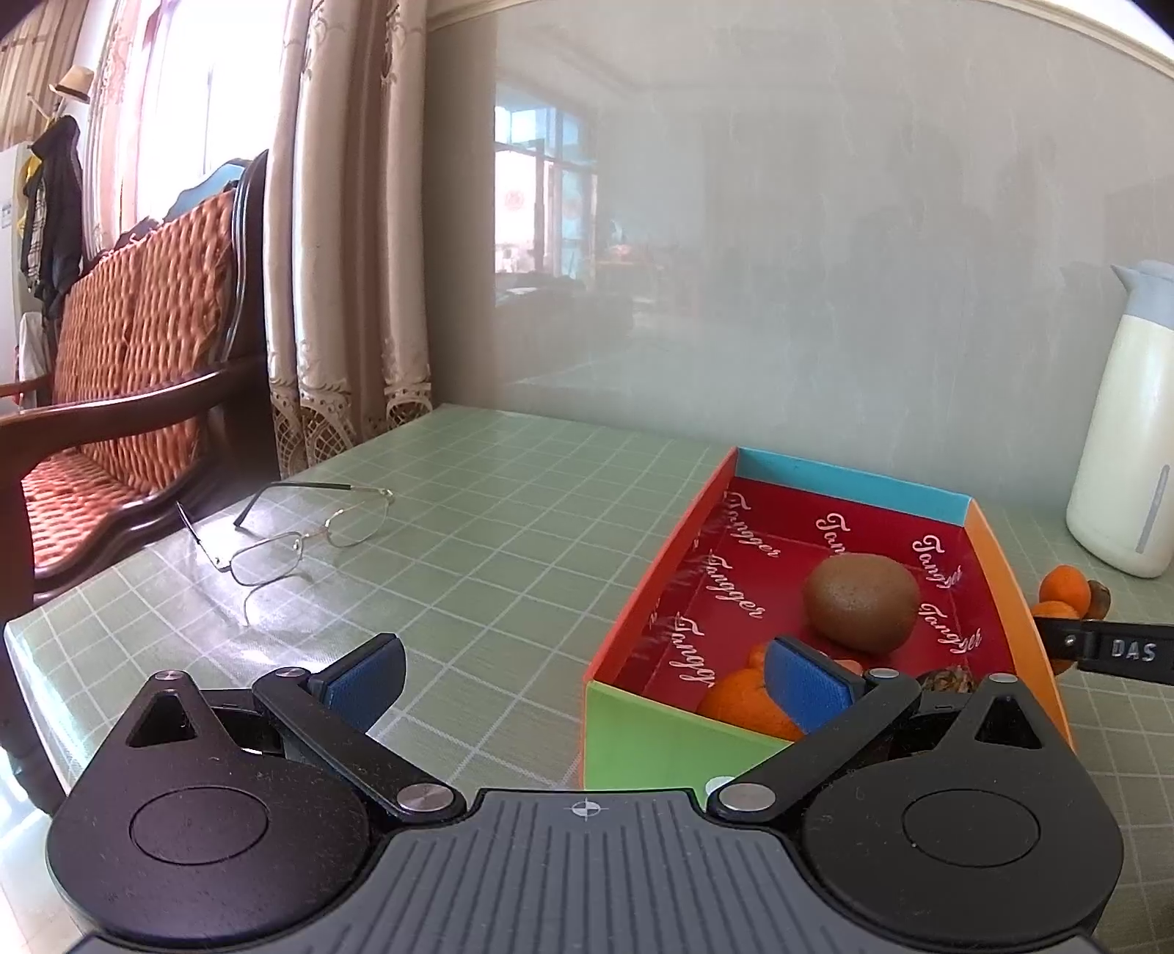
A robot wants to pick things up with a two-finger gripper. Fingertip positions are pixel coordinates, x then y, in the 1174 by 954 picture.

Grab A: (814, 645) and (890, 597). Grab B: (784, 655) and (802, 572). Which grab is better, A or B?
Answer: A

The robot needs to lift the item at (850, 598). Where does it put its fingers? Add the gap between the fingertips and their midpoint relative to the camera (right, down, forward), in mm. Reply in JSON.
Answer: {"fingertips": [[781, 597], [924, 624]], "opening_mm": 80, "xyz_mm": [136, 53, 252]}

